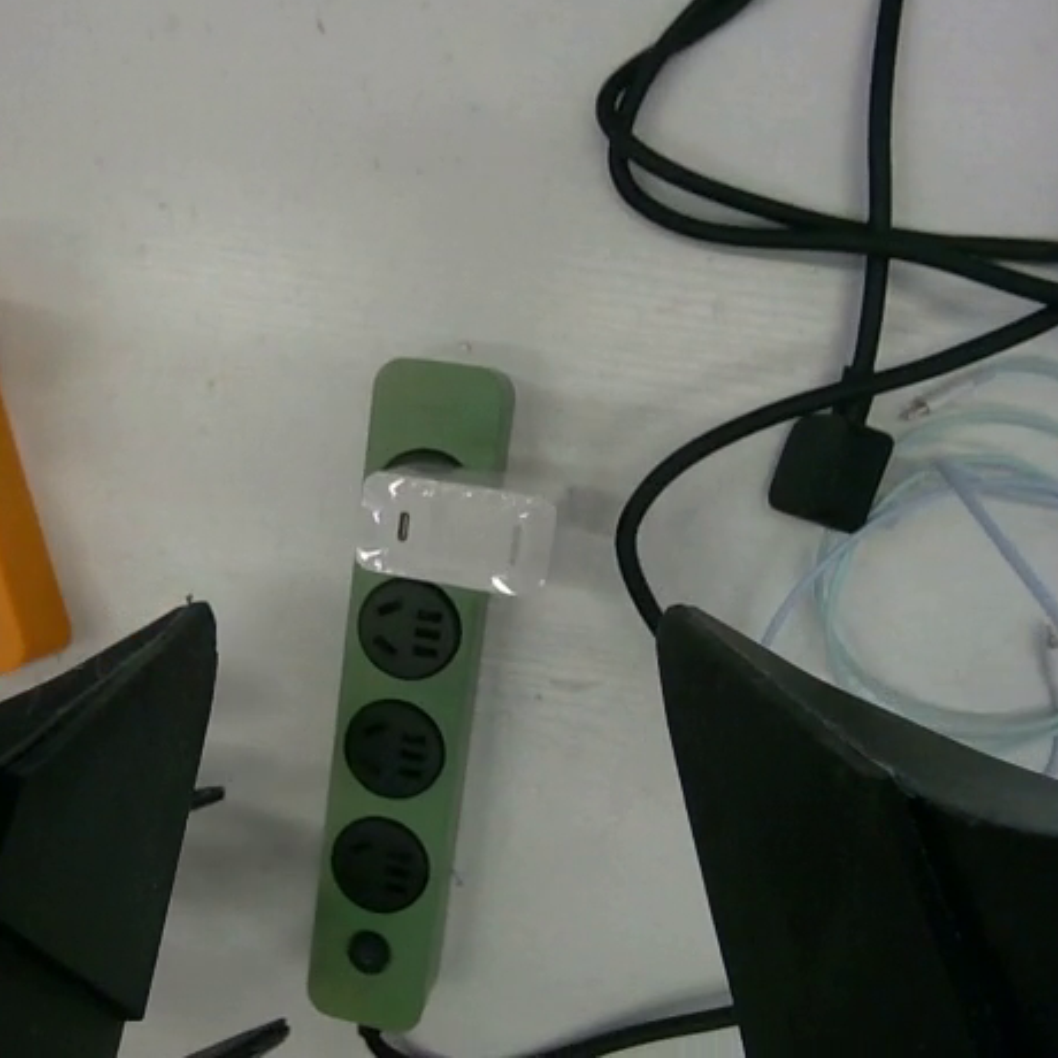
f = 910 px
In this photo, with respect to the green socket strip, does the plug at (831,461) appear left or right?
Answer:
right
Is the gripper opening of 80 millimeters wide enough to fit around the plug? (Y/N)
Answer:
Y
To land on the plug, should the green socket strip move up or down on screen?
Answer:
up
